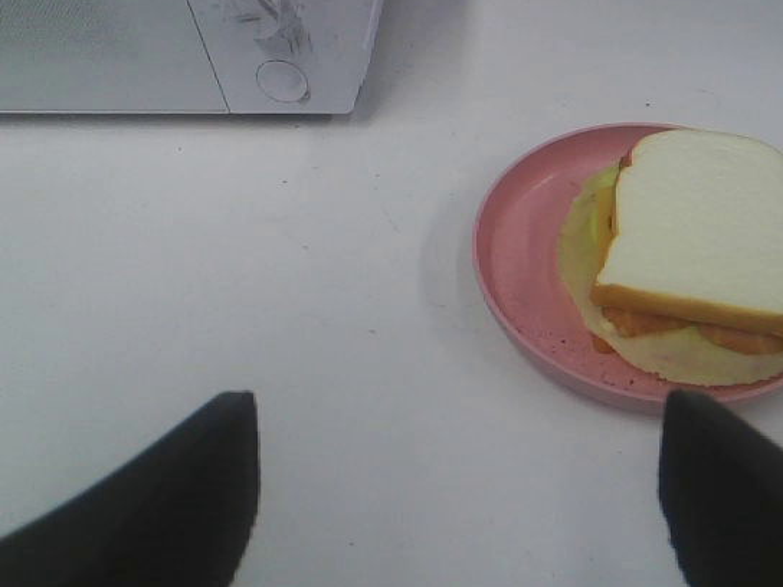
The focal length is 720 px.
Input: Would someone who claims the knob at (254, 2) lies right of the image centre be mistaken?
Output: Yes.
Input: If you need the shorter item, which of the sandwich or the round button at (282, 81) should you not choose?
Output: The sandwich.
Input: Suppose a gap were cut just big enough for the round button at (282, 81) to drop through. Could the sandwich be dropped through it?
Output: No.
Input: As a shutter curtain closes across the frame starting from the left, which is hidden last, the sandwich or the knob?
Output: The sandwich.
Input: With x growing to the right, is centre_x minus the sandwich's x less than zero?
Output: Yes.
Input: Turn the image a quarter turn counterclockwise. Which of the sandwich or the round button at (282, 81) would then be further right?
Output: The sandwich.
